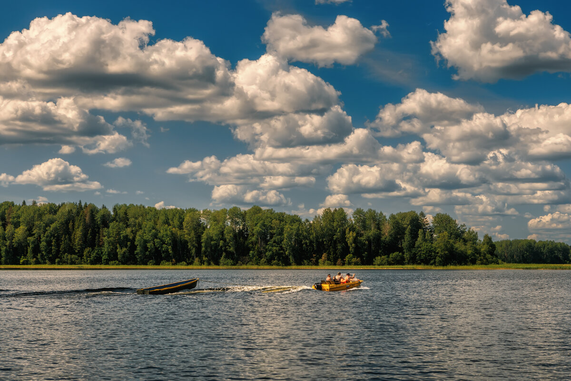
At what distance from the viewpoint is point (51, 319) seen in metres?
48.3

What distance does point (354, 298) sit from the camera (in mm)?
69312

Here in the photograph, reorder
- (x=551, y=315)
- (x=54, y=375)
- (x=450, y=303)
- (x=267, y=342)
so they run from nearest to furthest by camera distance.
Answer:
(x=54, y=375), (x=267, y=342), (x=551, y=315), (x=450, y=303)

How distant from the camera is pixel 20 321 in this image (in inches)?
1849

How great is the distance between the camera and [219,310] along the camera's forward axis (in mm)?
56469

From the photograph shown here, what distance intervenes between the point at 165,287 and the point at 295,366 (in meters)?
50.0

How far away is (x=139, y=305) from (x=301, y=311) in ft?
64.5

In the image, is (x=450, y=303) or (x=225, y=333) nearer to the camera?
(x=225, y=333)

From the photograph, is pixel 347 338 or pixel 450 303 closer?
pixel 347 338

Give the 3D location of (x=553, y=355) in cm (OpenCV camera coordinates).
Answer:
(1695, 1039, 3247)

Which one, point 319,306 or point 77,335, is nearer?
point 77,335

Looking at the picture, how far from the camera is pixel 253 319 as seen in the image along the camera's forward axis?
4866 cm

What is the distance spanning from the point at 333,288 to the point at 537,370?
51.0 metres

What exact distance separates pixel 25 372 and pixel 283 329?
20.1 meters

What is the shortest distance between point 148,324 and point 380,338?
20512 millimetres

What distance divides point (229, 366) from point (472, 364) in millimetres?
14076

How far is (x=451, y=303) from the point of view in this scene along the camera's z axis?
63.4m

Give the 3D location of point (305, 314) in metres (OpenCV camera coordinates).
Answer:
(2.02, 12.63, 52.53)

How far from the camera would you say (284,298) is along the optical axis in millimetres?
68375

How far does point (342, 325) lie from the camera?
45031 mm

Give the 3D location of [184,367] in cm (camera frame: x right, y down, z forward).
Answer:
(-569, 999, 2903)

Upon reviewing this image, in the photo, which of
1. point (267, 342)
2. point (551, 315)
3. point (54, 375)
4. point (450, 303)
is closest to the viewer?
point (54, 375)

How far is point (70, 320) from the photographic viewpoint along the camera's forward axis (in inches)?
1879
